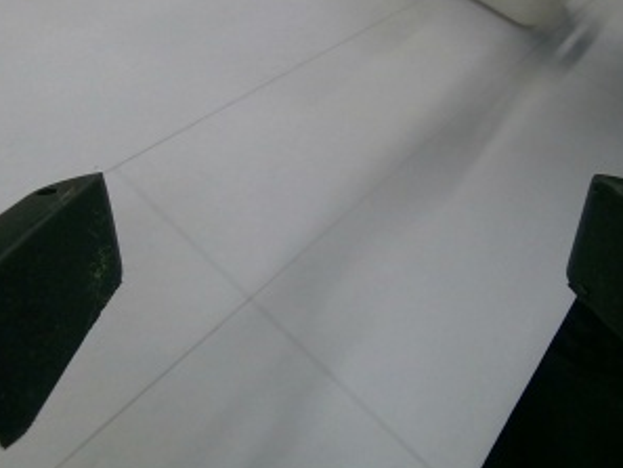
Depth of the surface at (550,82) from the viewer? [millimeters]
320 millimeters.
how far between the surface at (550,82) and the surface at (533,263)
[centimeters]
16.4 centimeters.
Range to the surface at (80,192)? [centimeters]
7.8 centimeters.
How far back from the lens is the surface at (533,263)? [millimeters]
227 millimeters.
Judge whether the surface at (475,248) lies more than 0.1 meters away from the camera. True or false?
True.
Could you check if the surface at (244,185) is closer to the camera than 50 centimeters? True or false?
True.
